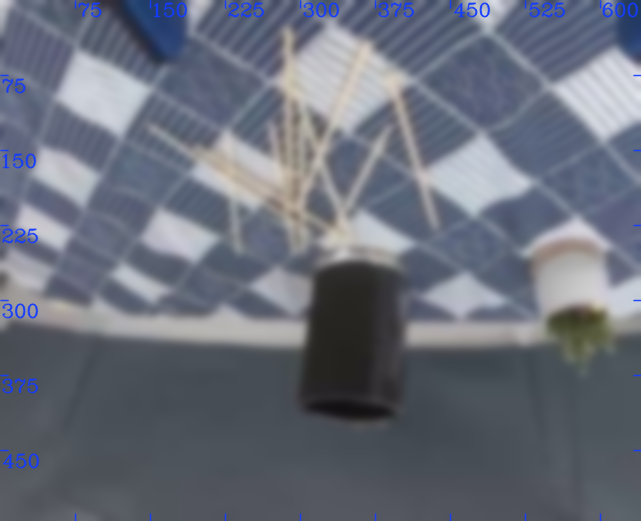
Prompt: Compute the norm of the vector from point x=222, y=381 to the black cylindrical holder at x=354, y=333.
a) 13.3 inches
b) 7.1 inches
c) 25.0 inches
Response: a)

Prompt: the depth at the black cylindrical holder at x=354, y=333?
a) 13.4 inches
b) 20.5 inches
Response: b)

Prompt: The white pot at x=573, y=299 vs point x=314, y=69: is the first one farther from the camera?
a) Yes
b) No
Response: a)

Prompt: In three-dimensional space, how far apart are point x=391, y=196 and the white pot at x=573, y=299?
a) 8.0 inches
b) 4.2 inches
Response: a)

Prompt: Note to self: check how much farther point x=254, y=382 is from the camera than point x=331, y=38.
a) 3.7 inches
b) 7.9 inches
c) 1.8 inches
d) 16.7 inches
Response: d)

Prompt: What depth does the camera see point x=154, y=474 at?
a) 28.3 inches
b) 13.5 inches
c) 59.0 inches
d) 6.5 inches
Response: a)

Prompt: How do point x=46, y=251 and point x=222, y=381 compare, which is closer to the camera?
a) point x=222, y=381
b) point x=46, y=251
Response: b)

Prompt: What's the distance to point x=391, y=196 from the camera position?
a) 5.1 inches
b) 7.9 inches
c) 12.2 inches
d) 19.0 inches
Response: d)

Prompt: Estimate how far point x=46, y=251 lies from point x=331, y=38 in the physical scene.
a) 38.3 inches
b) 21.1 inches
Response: b)

